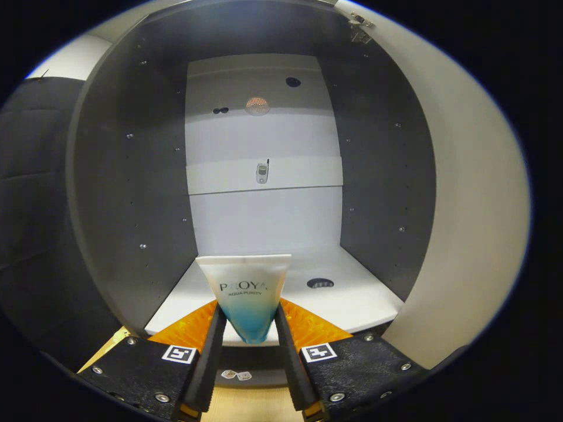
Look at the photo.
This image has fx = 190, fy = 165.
**Question:** Depth-wise, which is further back, pixel <359, 315> or pixel <346, 298>?
**Answer:** Pixel <346, 298> is further away.

**Question:** How far away from the viewer does pixel <243, 172> sit?
**Answer:** 0.391m.

**Question:** the depth at pixel <338, 139>?
**Answer:** I'd say 0.404m.

**Question:** Is it more than 0.8m from the camera to pixel <356, 230>? True or false?
**Answer:** False.

**Question:** What's the depth to pixel <207, 111>?
**Answer:** 0.360m from the camera.

**Question:** distance camera pixel <364, 244>
**Answer:** It's roughly 0.338m from the lens.

**Question:** What is the Euclidean distance between pixel <346, 298> and pixel <207, 111>?
**Answer:** Estimated: 0.497m.

